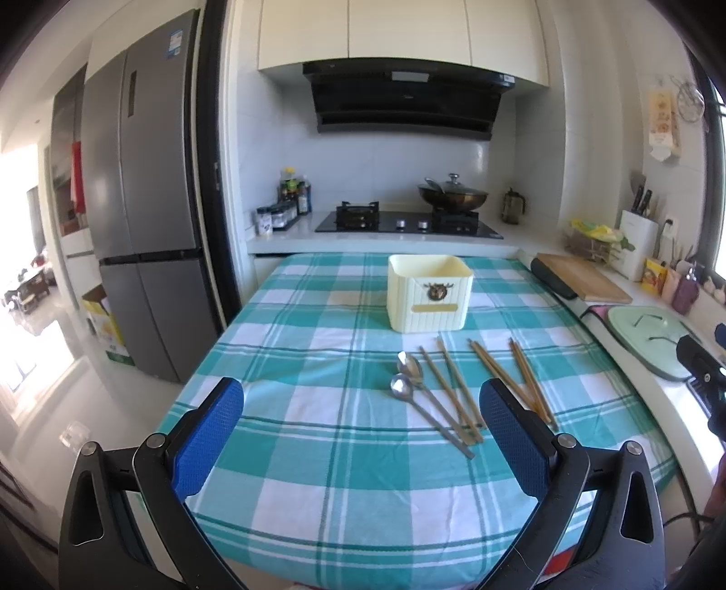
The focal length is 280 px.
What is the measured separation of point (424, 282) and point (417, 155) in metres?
1.09

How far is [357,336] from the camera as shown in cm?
55.6

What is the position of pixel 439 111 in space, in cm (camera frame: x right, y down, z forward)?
(37.1, -88.8, 106.2)

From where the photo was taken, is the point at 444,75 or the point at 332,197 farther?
the point at 332,197

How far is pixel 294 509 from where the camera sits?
24.7 cm

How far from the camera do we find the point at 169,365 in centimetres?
127.5

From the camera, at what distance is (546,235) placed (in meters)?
1.03

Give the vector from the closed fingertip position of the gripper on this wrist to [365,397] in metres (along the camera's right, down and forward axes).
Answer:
(0.008, 0.115, 0.282)

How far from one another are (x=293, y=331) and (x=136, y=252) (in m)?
1.01

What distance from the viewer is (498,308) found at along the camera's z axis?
0.64 m

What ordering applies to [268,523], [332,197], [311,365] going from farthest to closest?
[332,197] → [311,365] → [268,523]

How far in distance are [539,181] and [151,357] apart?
2254mm

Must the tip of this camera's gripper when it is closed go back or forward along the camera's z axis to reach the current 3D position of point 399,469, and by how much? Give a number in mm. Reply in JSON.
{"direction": "forward", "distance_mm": 170}

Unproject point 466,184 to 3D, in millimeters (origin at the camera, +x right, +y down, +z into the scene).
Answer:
(575, -630, 1349)

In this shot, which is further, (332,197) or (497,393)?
(332,197)

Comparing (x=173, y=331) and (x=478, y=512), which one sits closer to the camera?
(x=478, y=512)

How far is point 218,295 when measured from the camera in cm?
101.6

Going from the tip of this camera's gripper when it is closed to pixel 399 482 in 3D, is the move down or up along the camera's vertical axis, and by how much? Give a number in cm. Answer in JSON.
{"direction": "down", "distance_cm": 18.4}

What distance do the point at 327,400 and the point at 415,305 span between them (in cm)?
24.7

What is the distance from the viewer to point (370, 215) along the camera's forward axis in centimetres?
115.6

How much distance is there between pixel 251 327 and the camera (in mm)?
579

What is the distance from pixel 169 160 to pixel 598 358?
1.43 meters

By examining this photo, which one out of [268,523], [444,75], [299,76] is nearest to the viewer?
[268,523]

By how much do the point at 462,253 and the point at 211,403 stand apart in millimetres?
975

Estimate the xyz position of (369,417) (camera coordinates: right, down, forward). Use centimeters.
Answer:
(1.3, 16.9, 37.9)

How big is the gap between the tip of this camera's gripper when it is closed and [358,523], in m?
0.23

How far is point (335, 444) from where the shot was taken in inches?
13.23
